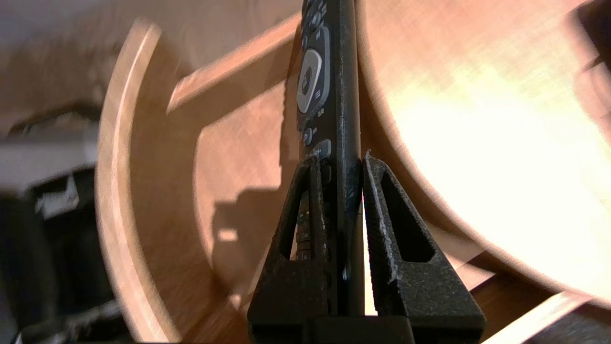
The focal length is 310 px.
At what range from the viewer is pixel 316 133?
0.137 m

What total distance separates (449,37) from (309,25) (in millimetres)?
107

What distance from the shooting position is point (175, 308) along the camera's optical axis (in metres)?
0.188

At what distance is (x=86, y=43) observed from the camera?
33.61 inches

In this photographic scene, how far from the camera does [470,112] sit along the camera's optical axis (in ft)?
0.635

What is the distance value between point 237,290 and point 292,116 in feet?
0.558

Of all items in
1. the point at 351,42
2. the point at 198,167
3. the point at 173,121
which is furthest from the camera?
the point at 198,167

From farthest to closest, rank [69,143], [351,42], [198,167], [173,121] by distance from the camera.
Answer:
[69,143]
[198,167]
[173,121]
[351,42]

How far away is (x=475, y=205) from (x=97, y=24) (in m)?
1.069

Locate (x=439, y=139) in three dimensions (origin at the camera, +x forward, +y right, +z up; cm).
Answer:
(19.0, 8.2, 2.1)

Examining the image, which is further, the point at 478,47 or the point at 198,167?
the point at 198,167

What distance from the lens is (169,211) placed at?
0.772 ft

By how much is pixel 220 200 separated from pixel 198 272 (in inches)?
2.69

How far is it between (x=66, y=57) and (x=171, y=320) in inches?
38.46

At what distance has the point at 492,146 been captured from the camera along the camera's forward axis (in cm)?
18.8

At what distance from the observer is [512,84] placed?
0.197m

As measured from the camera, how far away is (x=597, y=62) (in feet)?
0.619

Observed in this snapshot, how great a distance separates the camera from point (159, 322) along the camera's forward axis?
17.0 centimetres

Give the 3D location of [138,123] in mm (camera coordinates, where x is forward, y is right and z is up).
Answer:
(204, -112, 34)

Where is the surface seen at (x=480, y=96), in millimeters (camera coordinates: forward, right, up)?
(196, 112, 50)

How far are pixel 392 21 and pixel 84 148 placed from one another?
56.0 centimetres

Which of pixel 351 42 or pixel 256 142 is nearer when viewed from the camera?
pixel 351 42

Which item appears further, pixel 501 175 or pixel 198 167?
pixel 198 167
